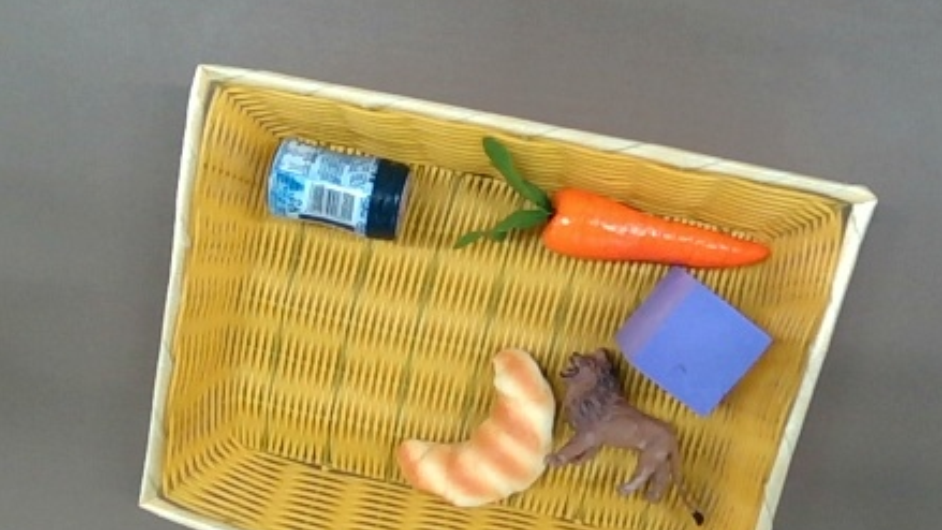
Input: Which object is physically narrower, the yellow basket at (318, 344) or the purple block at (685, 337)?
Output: the purple block
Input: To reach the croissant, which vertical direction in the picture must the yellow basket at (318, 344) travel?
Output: down
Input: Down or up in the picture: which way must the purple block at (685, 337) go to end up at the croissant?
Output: down
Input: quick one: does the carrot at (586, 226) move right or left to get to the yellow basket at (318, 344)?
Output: left
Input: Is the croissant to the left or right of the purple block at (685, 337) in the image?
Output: left
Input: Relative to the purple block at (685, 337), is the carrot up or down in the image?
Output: up
